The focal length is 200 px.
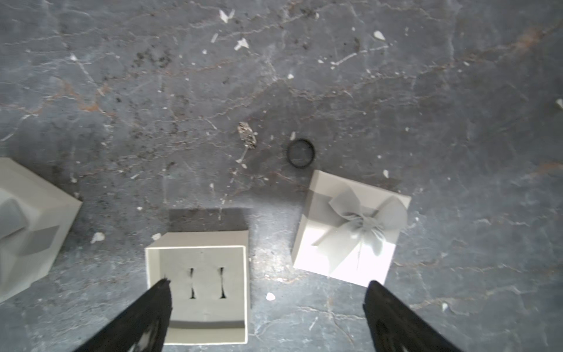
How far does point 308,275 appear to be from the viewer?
0.585ft

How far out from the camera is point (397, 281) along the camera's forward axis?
0.179 metres

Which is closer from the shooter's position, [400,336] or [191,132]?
[400,336]

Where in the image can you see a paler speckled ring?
(247,138)

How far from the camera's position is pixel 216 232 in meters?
0.173

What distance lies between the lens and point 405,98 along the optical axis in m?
0.167

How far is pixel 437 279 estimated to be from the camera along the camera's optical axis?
7.03 inches

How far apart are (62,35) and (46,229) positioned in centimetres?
14.6

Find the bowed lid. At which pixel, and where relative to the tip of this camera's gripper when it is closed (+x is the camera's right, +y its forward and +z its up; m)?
(317, 256), offset (0.036, 0.059, -0.008)

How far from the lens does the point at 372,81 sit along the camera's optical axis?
0.544 ft

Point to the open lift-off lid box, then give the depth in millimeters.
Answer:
[196, 239], 166 millimeters

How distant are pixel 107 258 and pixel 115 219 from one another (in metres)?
0.035

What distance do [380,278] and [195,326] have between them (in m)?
0.168

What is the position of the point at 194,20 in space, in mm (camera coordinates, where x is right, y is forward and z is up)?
(-63, 161, 119)

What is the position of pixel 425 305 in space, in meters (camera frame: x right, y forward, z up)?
(0.141, 0.180, -0.111)

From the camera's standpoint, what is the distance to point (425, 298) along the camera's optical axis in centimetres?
18.0

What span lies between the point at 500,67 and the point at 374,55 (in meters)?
0.107

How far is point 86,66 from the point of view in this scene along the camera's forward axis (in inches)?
6.45

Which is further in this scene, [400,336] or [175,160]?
[175,160]

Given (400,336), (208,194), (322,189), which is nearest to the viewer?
(400,336)
